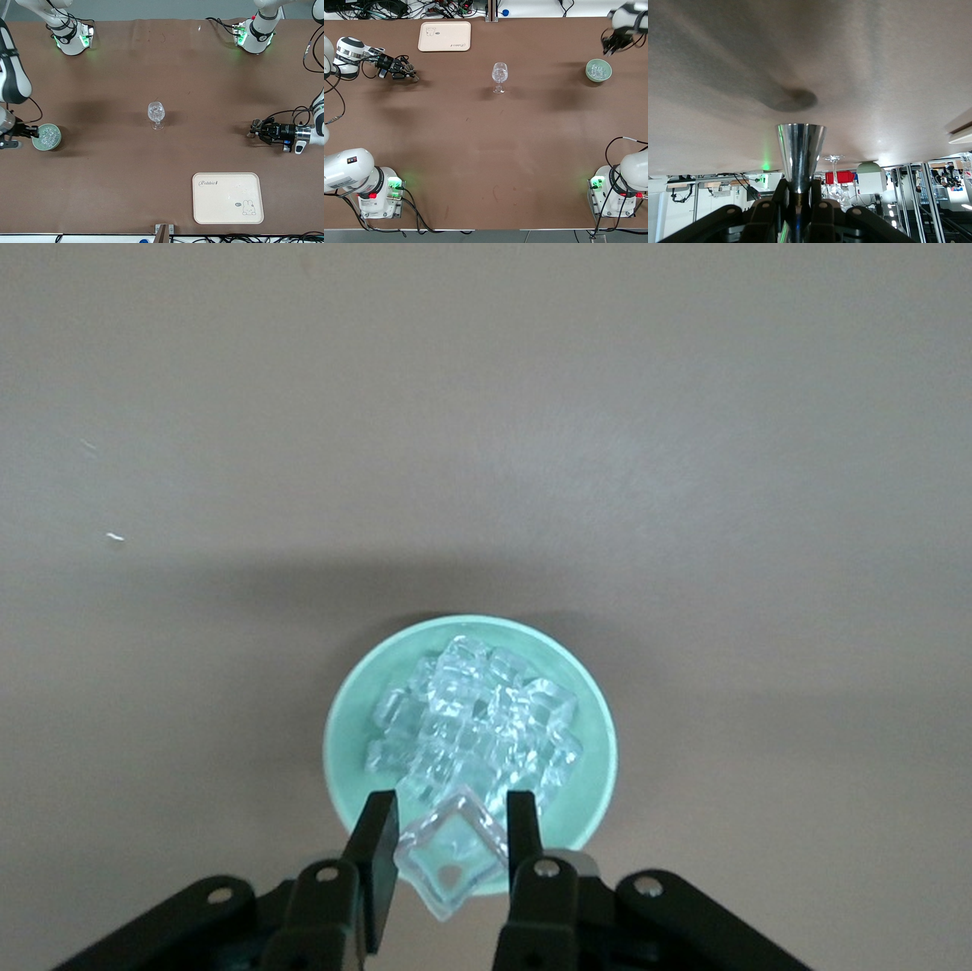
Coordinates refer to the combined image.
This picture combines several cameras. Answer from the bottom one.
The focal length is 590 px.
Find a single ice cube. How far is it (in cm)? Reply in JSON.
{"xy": [449, 853], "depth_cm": 18.6}
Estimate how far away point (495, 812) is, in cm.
29.9
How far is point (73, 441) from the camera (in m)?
0.306
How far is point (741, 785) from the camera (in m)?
0.324
